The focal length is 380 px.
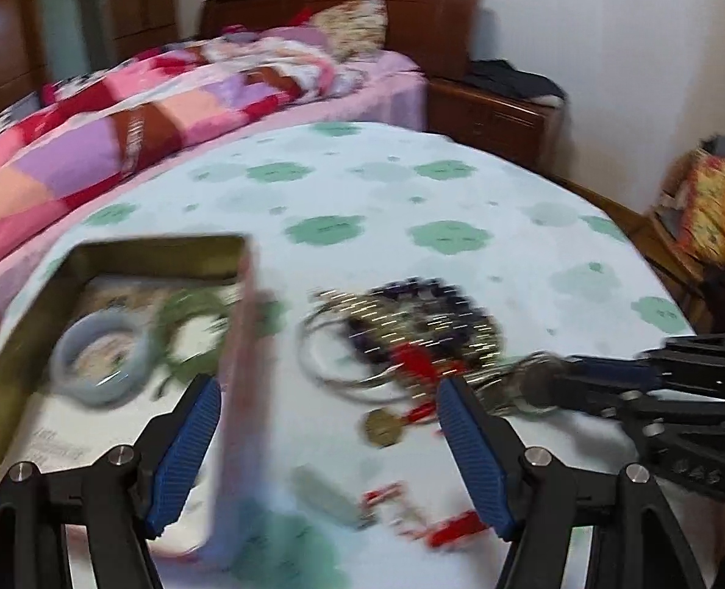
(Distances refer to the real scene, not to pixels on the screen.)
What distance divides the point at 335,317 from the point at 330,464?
0.102 m

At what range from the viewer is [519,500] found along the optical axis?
2.66 inches

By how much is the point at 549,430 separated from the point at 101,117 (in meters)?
1.045

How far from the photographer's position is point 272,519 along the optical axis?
150 millimetres

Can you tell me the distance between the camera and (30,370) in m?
0.168

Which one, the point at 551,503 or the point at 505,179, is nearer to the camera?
the point at 551,503

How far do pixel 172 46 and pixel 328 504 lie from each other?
249.7 cm

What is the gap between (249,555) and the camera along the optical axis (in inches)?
5.26

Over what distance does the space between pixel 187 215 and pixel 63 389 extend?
0.213 meters

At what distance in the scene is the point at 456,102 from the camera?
1.338m

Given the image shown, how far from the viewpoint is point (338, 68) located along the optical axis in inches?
44.63

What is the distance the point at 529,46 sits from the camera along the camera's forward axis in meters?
1.292

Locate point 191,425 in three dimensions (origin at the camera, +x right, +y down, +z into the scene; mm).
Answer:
(-44, 35, 87)

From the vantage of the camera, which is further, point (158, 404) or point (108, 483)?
point (158, 404)

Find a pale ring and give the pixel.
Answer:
(103, 358)

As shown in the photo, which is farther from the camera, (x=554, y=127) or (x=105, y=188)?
(x=554, y=127)

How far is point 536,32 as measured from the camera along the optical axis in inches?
48.36

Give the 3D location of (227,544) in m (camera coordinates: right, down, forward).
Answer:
(-0.051, 0.101, 0.119)
